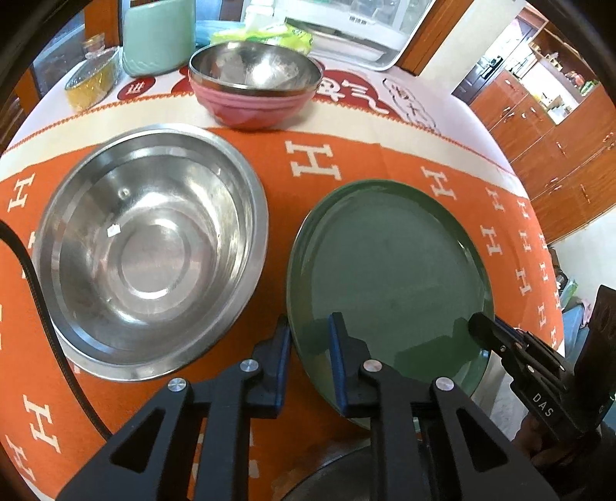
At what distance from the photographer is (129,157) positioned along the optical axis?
0.114 meters

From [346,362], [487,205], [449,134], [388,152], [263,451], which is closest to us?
[346,362]

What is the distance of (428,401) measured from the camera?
0.060 metres

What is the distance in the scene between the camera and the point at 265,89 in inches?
5.37

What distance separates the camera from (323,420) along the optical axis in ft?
0.437

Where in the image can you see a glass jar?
(92,73)

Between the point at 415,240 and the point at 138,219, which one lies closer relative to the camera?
the point at 138,219

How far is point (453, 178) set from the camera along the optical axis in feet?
0.908

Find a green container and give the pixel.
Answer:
(158, 34)

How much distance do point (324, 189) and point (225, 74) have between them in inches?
5.91

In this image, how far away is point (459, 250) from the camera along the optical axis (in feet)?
0.579

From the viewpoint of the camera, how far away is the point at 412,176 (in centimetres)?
24.3

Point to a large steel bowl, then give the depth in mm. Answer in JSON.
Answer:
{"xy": [150, 251], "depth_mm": 138}

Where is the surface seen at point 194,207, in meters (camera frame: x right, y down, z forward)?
(-0.077, -0.037, 0.147)

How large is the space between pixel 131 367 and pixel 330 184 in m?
0.197

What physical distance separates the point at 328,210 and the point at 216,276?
0.270ft

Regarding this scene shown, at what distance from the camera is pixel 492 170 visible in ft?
1.182

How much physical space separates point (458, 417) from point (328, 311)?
9.0cm

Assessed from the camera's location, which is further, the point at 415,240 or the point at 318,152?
the point at 318,152

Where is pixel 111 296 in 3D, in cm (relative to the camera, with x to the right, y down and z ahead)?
(-13.1, 2.3, 11.8)

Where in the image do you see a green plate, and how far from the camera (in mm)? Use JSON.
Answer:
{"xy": [389, 269], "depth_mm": 155}
